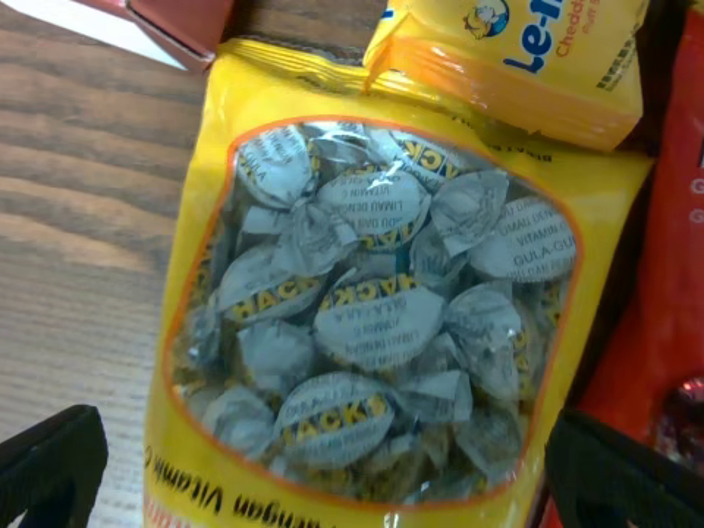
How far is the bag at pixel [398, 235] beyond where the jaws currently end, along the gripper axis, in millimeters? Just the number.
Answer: 25
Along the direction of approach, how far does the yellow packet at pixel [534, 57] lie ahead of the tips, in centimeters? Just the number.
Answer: 4.2
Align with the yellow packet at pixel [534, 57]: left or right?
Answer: right
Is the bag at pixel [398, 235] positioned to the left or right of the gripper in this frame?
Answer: right
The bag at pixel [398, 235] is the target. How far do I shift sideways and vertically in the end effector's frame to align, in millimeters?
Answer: 17 to the right; 32 up
